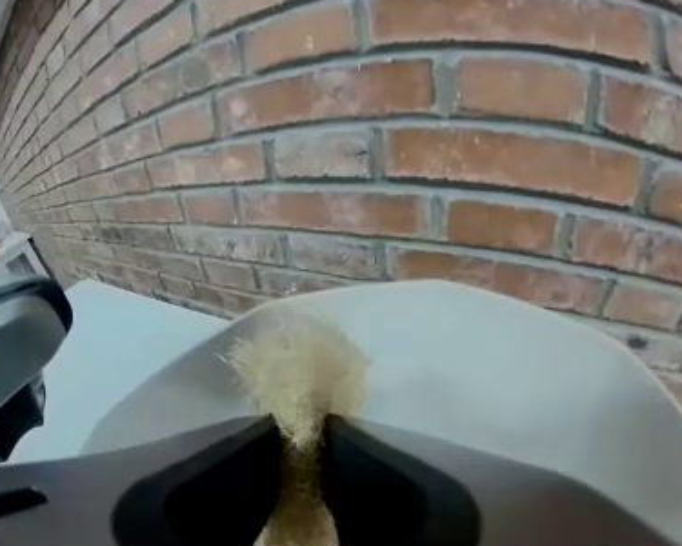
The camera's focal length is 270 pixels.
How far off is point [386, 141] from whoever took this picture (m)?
About 0.242 meters
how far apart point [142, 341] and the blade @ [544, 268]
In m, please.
I can't see the blade here.
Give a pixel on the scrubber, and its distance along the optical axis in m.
[297, 372], 0.097 meters
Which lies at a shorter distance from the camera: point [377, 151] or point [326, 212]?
Point [377, 151]
